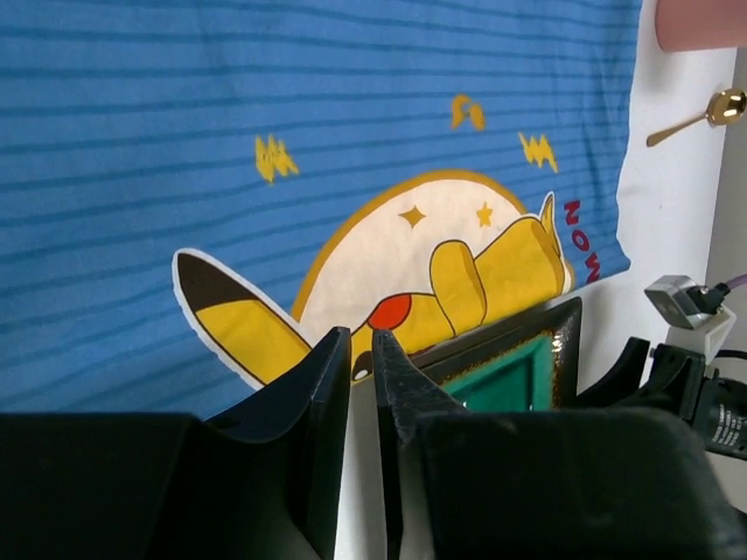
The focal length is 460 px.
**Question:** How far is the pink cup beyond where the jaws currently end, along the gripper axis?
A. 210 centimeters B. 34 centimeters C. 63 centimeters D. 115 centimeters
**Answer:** B

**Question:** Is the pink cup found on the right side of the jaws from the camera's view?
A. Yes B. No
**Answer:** A

